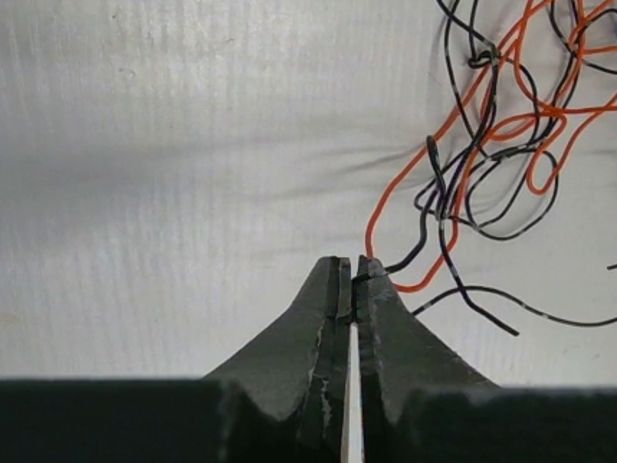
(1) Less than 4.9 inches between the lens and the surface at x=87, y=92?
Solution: No.
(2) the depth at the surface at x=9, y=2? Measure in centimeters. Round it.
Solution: 15
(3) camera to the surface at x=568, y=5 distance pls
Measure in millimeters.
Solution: 226
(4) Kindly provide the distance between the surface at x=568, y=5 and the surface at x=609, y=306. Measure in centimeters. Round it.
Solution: 15
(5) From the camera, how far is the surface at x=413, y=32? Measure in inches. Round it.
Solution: 8
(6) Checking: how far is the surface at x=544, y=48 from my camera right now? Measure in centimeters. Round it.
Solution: 23
